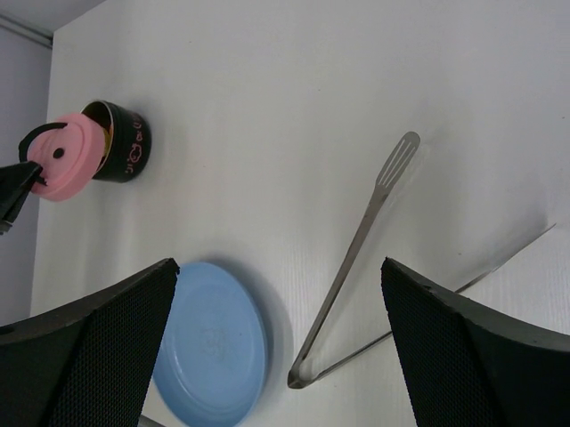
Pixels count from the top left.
Looking at the pink lid, how wide is it?
(a) 9.4 inches
(b) 4.6 inches
(b)

Quick check: how far is the blue plate at (208, 375) from the pink lid at (69, 151)?
(a) 6.3 inches
(b) 13.2 inches
(b)

